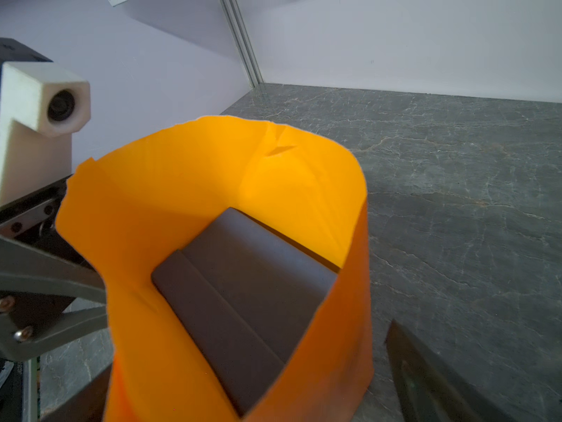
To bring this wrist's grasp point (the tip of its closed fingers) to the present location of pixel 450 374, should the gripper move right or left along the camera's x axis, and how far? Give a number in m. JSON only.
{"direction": "right", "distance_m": 0.051}

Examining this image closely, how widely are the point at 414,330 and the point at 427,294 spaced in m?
0.036

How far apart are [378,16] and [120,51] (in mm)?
555

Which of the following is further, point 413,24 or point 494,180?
point 413,24

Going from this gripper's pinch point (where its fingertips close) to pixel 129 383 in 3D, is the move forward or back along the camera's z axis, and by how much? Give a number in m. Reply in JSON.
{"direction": "back", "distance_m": 0.026}

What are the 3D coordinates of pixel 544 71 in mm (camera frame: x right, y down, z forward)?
(369, -184, 330)

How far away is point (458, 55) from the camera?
387 millimetres

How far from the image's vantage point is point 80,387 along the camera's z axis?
0.938 feet

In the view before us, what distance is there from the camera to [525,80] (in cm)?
34.8

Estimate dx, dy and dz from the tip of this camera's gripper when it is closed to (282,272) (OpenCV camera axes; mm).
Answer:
(3, -11, 57)

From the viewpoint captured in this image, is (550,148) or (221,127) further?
(550,148)

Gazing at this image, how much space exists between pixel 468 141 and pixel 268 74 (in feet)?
1.902

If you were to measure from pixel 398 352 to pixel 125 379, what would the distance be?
0.090 metres

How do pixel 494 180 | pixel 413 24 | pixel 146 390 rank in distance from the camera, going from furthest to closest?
pixel 413 24, pixel 494 180, pixel 146 390

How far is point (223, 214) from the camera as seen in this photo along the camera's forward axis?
0.626 ft

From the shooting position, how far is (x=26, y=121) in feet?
0.393

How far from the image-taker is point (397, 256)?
0.263 m

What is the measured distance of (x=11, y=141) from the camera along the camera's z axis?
12.4cm

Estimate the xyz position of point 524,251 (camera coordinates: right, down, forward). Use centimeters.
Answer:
(23.0, 3.5, 22.9)

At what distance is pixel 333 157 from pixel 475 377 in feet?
0.681

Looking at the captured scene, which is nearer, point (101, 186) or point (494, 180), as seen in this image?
point (101, 186)

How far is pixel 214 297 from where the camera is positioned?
5.93 inches

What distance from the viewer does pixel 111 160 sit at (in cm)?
13.6

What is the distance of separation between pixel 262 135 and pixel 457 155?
0.316 metres

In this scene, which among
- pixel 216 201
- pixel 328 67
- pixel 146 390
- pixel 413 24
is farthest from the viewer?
pixel 328 67

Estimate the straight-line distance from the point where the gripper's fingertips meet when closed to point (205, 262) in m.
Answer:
0.089

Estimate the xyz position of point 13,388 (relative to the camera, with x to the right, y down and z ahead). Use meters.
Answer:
(-0.344, 0.213, 0.307)
